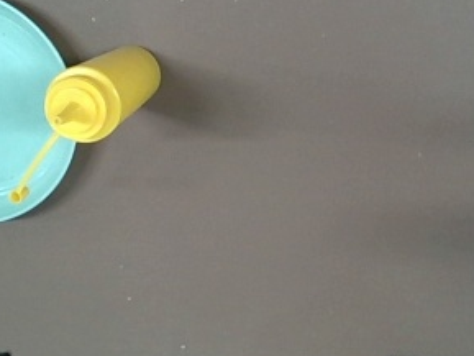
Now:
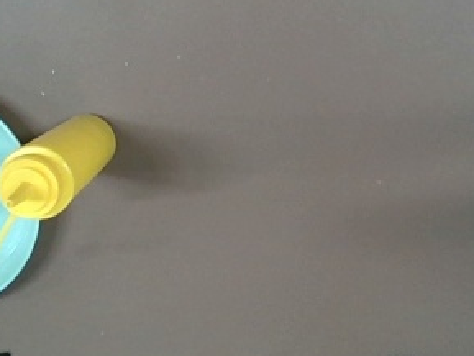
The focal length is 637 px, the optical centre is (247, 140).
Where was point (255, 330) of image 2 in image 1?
[272, 283]
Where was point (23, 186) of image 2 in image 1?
[72, 106]
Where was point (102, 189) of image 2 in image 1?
[139, 123]
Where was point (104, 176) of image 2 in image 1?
[144, 109]
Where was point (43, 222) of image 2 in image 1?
[80, 147]
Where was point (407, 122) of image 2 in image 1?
[457, 97]
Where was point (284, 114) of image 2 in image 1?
[334, 71]
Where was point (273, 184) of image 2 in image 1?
[312, 141]
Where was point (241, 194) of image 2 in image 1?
[279, 147]
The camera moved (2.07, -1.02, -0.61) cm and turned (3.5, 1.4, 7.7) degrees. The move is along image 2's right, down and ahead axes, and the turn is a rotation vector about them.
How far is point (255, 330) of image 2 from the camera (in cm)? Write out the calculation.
Same point in image 1: (272, 283)
Lens distortion: small
Corrected for the turn = (272, 283) rotated by (-3.5, -1.4, -7.7) degrees = (279, 321)
Disparity in x = 279 - 255 = 24 px
Pixels from centre = 279 - 247 = 32 px
Depth = (focal length · move right - pixels from centre · move ahead) / disparity = (637 · 2.07 - 32 · (-0.61)) / 24 = (1318.59 - (-19.52)) / 24 = 1338.11 / 24 = 55.8 cm
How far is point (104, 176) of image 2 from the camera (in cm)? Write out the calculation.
Same point in image 1: (144, 109)
Lens distortion: small
Corrected for the turn = (144, 109) rotated by (-3.5, -1.4, -7.7) degrees = (127, 163)
Disparity in x = 127 - 104 = 23 px
Pixels from centre = 127 - 247 = -120 px
Depth = (focal length · move right - pixels from centre · move ahead) / disparity = (637 · 2.07 - (-120) · (-0.61)) / 23 = (1318.59 - 73.2) / 23 = 1245.39 / 23 = 54.1 cm
